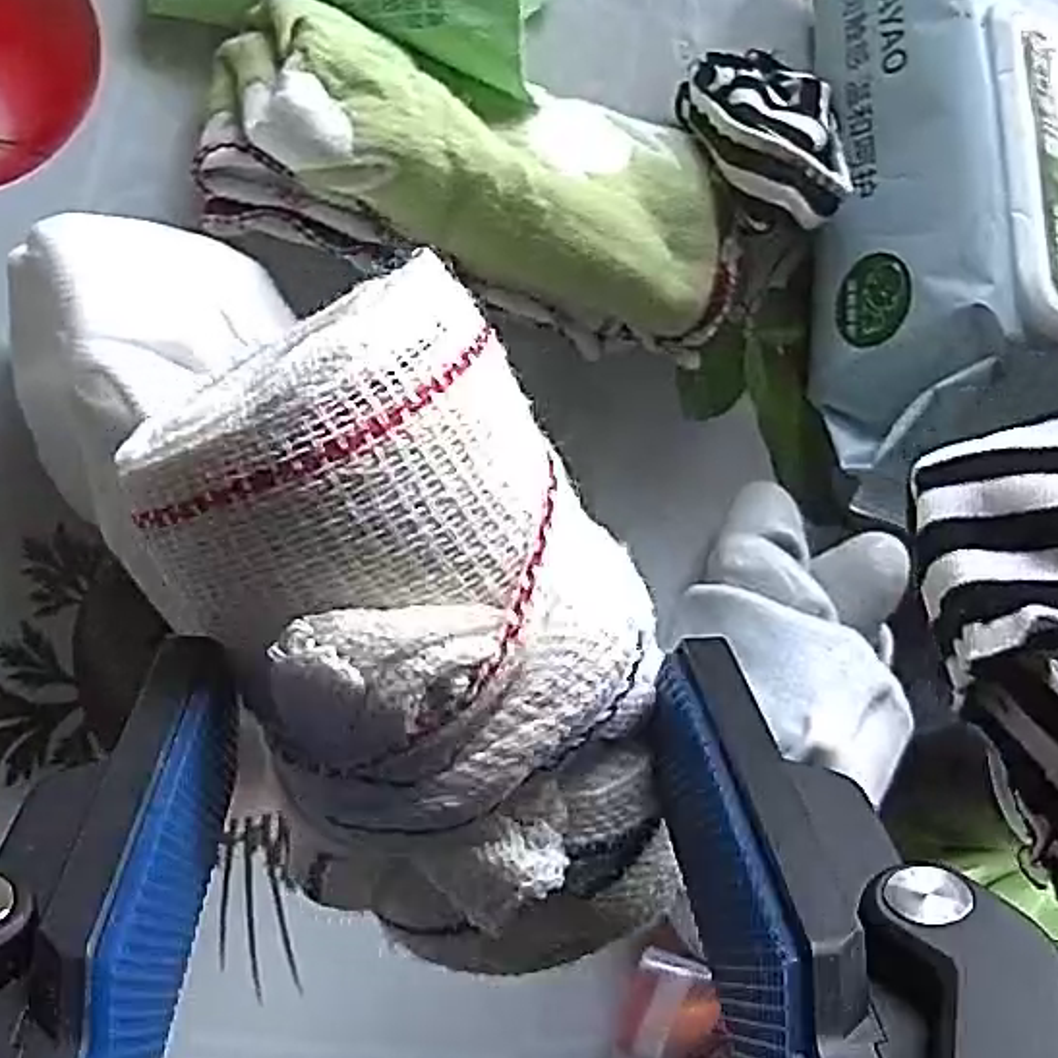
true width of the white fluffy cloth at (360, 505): 4 cm.
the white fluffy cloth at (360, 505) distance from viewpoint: 11 cm.
